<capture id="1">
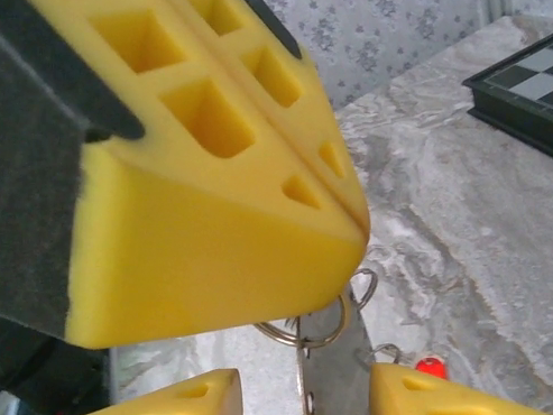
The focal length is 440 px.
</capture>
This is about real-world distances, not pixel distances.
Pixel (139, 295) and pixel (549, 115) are 44 centimetres apart.
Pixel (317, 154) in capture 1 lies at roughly 6 centimetres from the camera.
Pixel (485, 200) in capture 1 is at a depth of 40 centimetres.
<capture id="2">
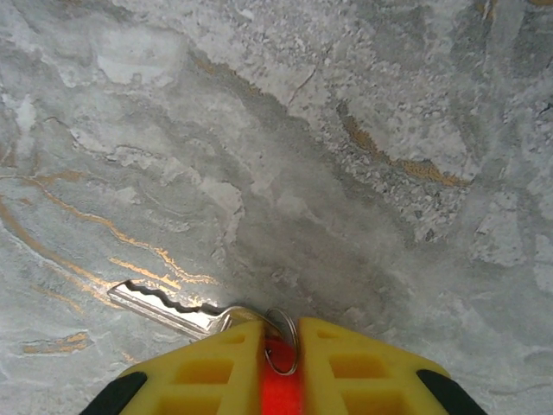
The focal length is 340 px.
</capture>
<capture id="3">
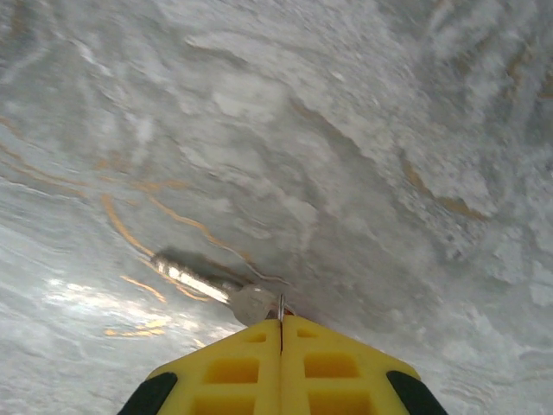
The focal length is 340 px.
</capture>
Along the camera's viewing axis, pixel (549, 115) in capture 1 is 39 centimetres out.
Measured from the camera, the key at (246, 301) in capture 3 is 12 centimetres away.
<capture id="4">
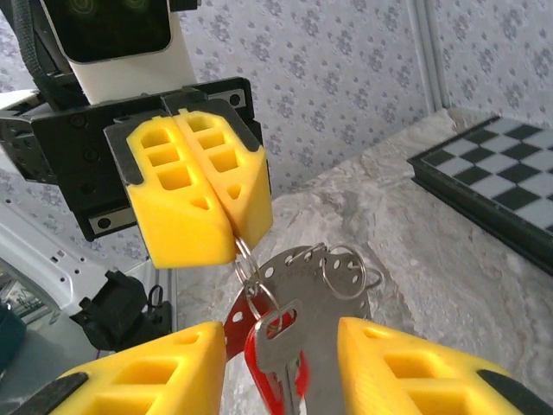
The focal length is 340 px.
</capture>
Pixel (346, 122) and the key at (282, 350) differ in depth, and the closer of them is the key at (282, 350).
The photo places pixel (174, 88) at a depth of 16 centimetres.
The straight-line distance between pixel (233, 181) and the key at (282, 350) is 7 centimetres.
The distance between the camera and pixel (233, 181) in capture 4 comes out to 11 centimetres.
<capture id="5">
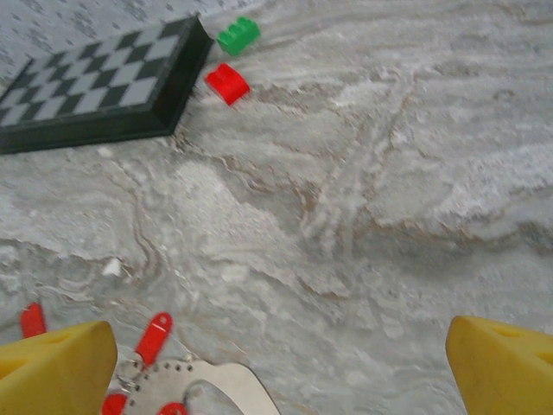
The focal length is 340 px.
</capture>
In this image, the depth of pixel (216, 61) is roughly 45 centimetres.
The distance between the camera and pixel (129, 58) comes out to 45 centimetres.
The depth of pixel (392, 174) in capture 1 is 50 centimetres.
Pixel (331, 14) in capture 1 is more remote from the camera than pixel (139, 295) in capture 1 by 62 centimetres.
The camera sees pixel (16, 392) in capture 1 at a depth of 38 centimetres.
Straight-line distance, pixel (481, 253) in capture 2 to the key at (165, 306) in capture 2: 9 centimetres.
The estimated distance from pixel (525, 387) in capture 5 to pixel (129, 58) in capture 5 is 52 centimetres.
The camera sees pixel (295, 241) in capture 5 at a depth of 27 centimetres.
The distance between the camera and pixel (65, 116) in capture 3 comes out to 11 centimetres.
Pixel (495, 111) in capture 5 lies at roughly 27 centimetres from the camera.
